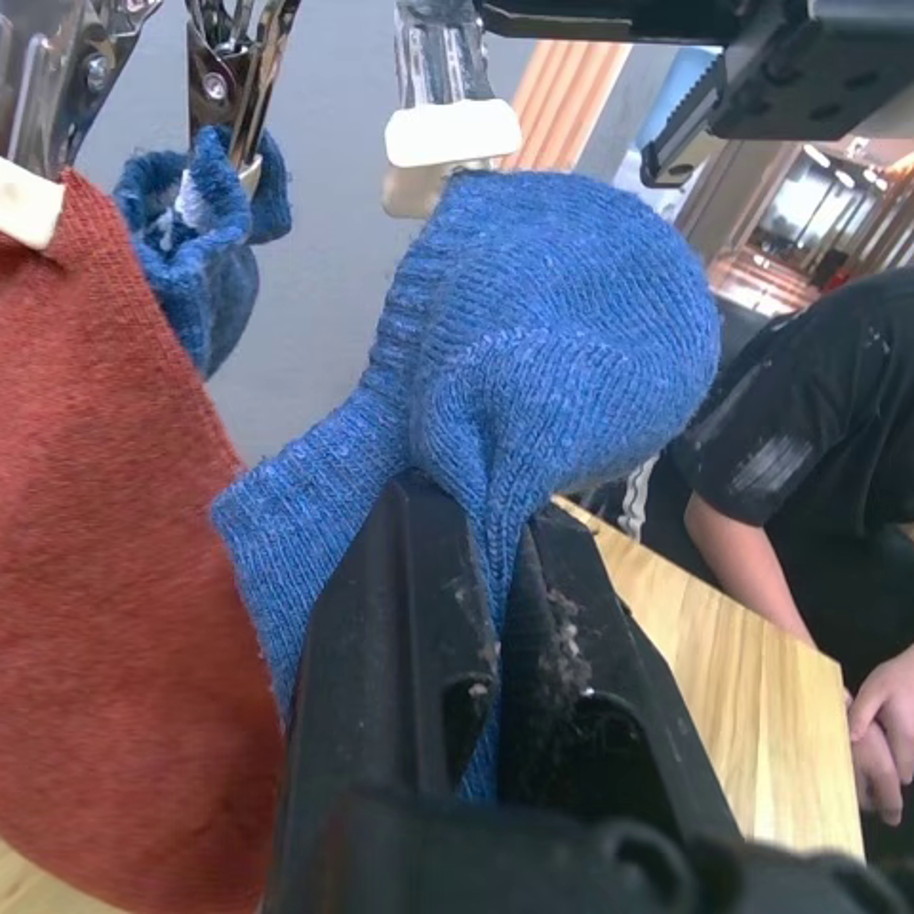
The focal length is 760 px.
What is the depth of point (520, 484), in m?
0.082
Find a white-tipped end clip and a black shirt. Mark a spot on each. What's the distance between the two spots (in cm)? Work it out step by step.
White-tipped end clip: pixel (448, 132), depth ≈ 11.9 cm
Black shirt: pixel (852, 437), depth ≈ 84.6 cm
Difference across the image ≈ 51.0 cm
Depth difference = 84.6 − 11.9 = 72.7 cm
Total distance = √(difference across the image² + depth difference²) = √(51.0² + 72.7²) = 88.8 cm
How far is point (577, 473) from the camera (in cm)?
8.6
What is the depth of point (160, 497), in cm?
12.1
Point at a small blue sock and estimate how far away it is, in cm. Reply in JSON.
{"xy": [210, 237], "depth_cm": 12.1}
